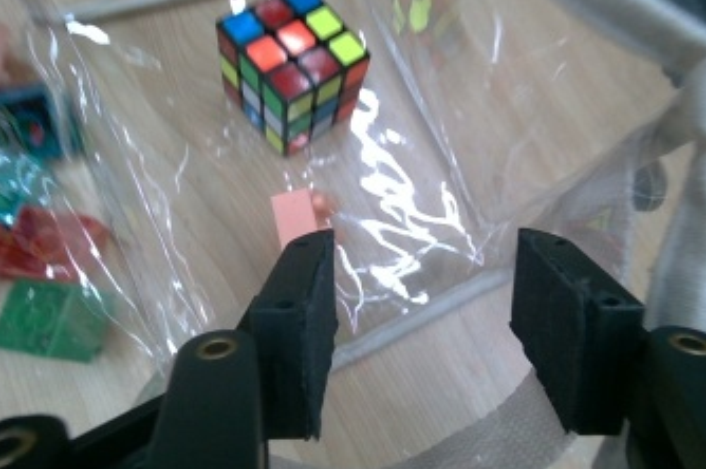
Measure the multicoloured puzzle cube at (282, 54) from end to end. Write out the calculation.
Physical span ≈ 7.6 cm
Endpoints: (244, 10), (340, 121)
Span in the image = sqrt((340 - 244)^2 + (121 - 10)^2) = 147 px
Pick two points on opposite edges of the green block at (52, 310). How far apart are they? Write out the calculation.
Physical span ≈ 3.1 cm
Endpoints: (44, 356), (58, 284)
Span in the image = sqrt((58 - 44)^2 + (356 - 284)^2) = 73 px
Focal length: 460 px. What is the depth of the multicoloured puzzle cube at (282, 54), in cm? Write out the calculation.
Distance from the camera = focal length * physical span / span in the image = 460 * 7.6 / 147 = 23.8 cm
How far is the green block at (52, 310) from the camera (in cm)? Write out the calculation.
Distance from the camera = focal length * physical span / span in the image = 460 * 3.1 / 73 = 19.5 cm
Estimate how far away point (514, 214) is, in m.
0.296
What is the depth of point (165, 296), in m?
0.234
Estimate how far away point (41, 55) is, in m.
0.254
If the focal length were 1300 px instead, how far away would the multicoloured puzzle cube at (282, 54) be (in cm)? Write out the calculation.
Distance from the camera = focal length * physical span / span in the image = 1300 * 7.6 / 147 = 67.2 cm
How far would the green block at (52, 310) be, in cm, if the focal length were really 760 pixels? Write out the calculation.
Distance from the camera = focal length * physical span / span in the image = 760 * 3.1 / 73 = 32.3 cm
